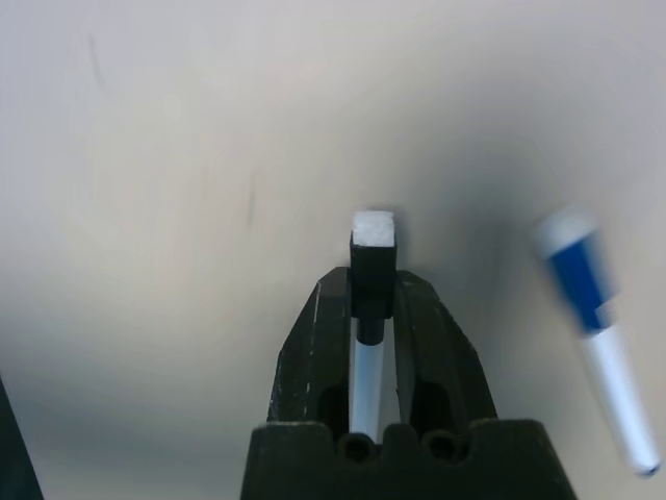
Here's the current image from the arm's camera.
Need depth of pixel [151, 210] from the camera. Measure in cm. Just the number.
12.7
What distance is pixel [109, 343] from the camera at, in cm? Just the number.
14.5
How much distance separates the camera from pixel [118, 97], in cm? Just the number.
11.5
